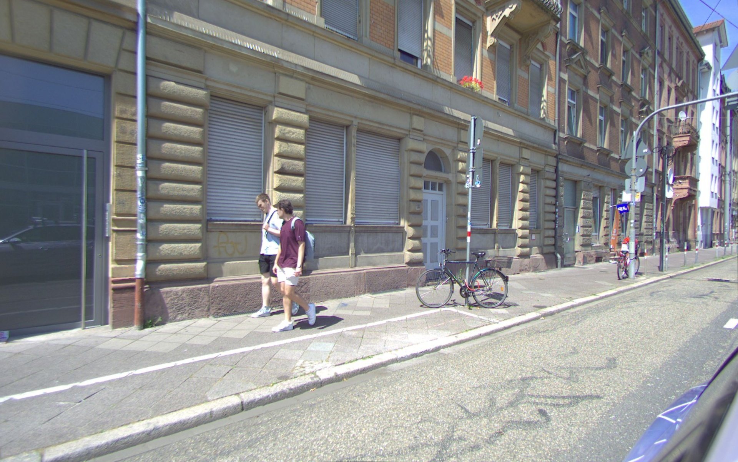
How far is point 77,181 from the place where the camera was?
5.10m

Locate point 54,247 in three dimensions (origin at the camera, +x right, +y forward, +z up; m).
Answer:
(-4.00, 4.92, -0.26)

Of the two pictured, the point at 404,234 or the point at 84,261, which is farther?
the point at 404,234

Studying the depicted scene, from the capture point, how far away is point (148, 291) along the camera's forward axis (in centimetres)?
532

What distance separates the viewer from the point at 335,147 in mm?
7805

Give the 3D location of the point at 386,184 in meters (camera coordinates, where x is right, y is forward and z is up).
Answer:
(0.50, 8.69, 0.92)

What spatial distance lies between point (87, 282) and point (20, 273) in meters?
0.70

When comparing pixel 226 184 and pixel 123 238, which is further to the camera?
pixel 226 184

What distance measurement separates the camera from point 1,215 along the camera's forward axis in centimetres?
462

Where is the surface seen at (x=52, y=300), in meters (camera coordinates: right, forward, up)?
(-4.02, 4.93, -0.92)

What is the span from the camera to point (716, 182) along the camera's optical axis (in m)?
32.1

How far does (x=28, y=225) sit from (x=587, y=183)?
17307 mm

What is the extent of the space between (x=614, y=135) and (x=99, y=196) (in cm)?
1991

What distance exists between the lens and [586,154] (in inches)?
613

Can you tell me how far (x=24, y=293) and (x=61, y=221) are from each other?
0.94 m

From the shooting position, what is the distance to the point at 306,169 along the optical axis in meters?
7.33

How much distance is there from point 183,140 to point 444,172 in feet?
20.6

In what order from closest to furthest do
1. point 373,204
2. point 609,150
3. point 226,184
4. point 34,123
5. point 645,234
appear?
1. point 34,123
2. point 226,184
3. point 373,204
4. point 609,150
5. point 645,234

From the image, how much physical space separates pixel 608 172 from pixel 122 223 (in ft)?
61.6

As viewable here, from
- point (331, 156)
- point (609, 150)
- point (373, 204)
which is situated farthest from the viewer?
point (609, 150)

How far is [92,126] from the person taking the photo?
5.16 meters

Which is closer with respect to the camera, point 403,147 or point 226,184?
point 226,184

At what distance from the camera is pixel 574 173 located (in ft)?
48.5
